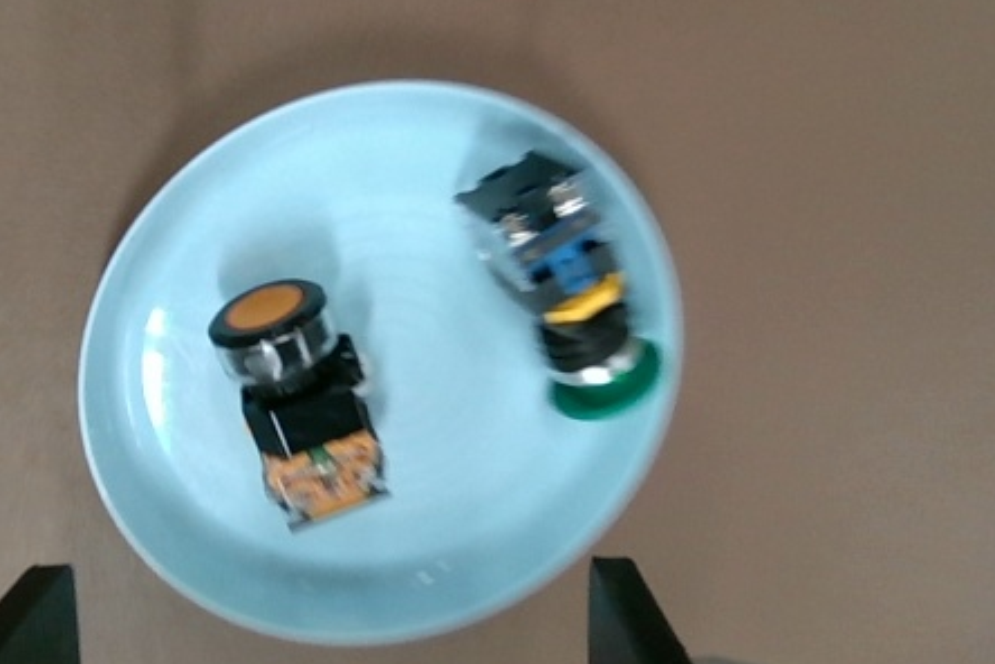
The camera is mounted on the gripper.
In this image, the depth of the light blue plate is roughly 0.299m.
To fit around the light blue plate, the fingers should spread 0.185m.
Straight-line distance, the orange switch at (292,386) to the light blue plate at (431,476): 0.078m.
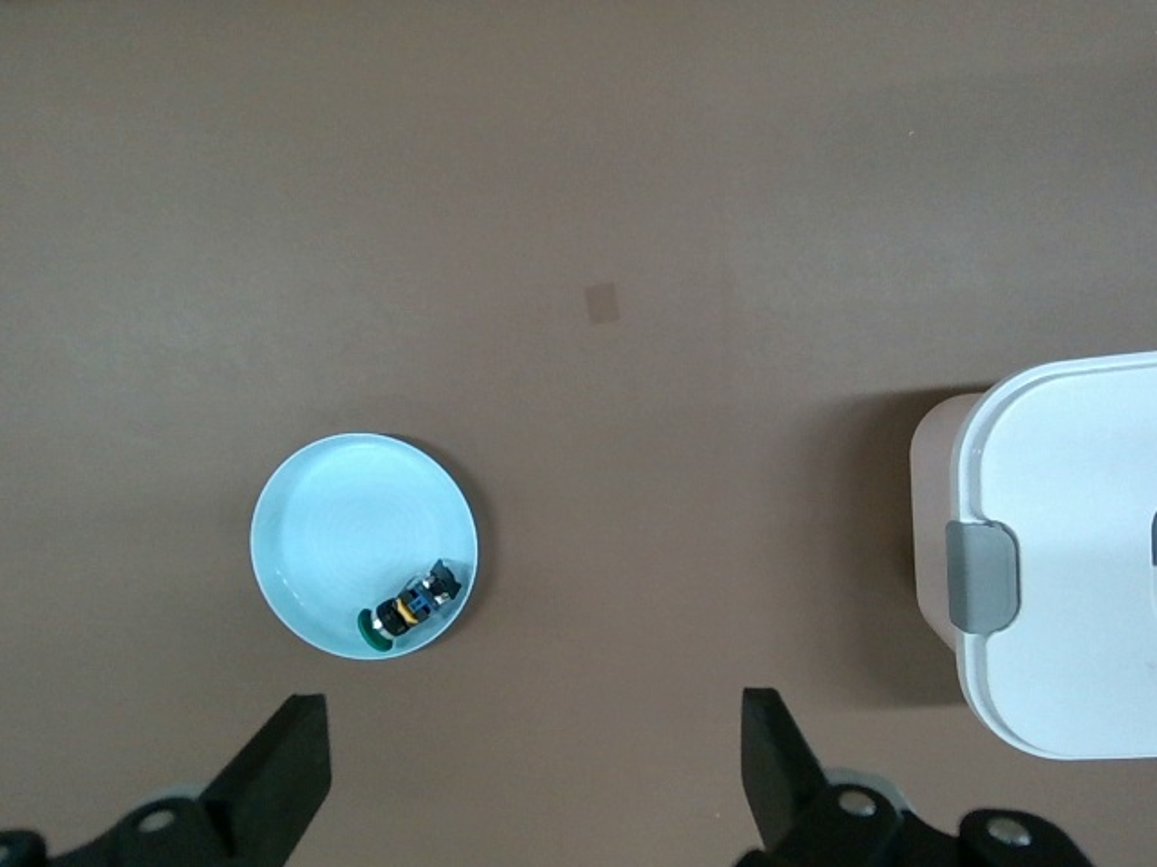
In this image, the depth of the pale blue dish is roughly 0.576m.
To fit around the pale blue dish, the fingers should spread 0.187m.
Straight-line distance, the small black switch at (413,602) to the pale blue dish at (328,524): 0.104m.
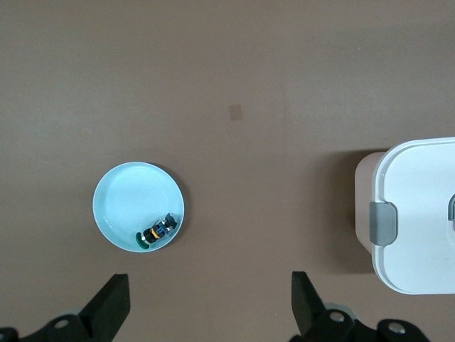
In this image, the depth of the small black switch is roughly 0.533m.
To fit around the light-blue plate, the fingers should spread 0.188m.
Straight-line distance, the light-blue plate at (128,199) to the small black switch at (158,231): 0.097m.
